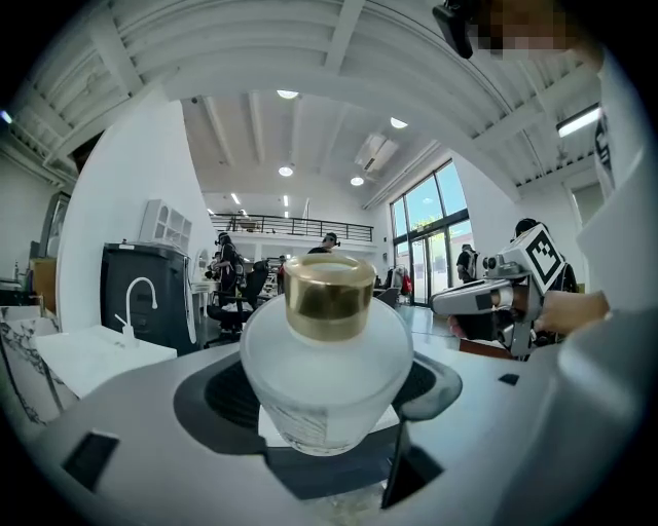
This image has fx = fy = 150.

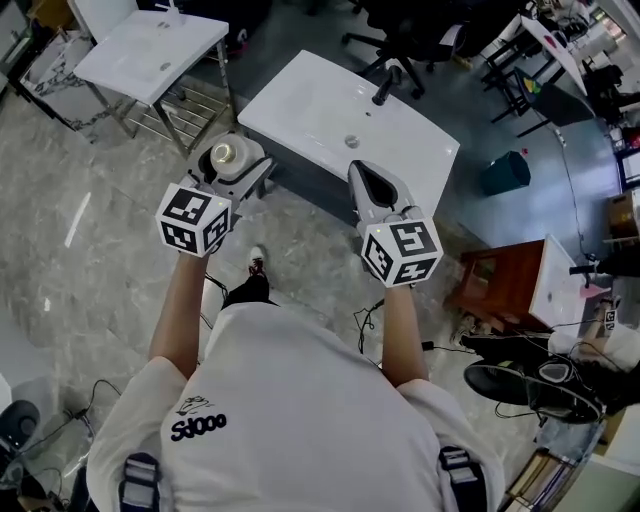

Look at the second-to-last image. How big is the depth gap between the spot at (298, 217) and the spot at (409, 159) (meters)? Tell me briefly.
I'd say 2.45 metres.

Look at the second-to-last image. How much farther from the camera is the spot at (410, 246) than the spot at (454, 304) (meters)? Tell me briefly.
Something like 4.96 metres.

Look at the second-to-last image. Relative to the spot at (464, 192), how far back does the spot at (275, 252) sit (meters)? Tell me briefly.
3.28 metres more distance.

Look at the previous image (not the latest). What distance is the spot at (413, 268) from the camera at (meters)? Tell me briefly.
Close to 4.97 metres.

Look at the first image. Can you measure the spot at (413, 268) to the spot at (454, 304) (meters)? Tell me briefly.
Roughly 5.63 metres in a straight line.

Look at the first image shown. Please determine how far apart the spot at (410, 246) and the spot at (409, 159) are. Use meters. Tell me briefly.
Best guess: 2.91 metres.

